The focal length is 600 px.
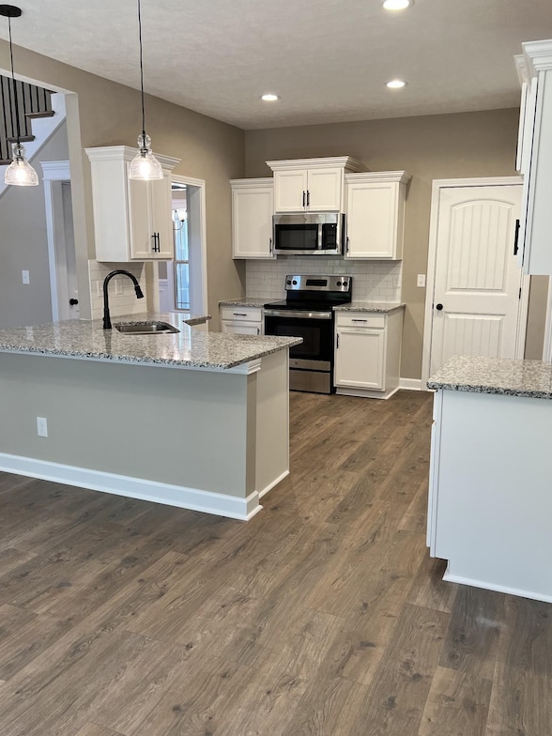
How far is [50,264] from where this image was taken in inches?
216

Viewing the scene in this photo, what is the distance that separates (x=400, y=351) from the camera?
246 inches

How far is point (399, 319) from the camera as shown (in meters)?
6.07

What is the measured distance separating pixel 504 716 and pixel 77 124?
4341 millimetres

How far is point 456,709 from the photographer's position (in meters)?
1.92

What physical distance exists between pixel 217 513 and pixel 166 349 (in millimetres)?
942

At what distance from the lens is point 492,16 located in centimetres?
331

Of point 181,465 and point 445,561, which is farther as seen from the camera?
point 181,465

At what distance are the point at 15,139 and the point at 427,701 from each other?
5.57 meters

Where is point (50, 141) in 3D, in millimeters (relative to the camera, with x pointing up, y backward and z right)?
(1981, -5272, -1973)

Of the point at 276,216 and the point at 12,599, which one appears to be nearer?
the point at 12,599

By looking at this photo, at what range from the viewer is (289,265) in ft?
21.7

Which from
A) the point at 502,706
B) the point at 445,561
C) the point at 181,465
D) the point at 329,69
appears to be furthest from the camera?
the point at 329,69

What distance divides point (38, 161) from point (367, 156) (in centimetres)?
312

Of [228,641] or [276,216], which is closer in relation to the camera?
[228,641]

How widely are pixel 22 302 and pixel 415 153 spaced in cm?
403

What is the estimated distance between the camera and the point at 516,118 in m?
5.41

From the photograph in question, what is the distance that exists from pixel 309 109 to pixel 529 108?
357 cm

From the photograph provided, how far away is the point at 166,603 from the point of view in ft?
8.20

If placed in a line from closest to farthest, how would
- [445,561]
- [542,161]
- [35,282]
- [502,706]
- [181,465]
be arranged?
[502,706]
[542,161]
[445,561]
[181,465]
[35,282]

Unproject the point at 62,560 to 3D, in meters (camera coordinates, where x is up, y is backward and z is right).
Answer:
(-0.91, -2.83, -1.00)

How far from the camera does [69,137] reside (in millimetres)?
4414

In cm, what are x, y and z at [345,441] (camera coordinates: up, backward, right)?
(-56, -458, 53)
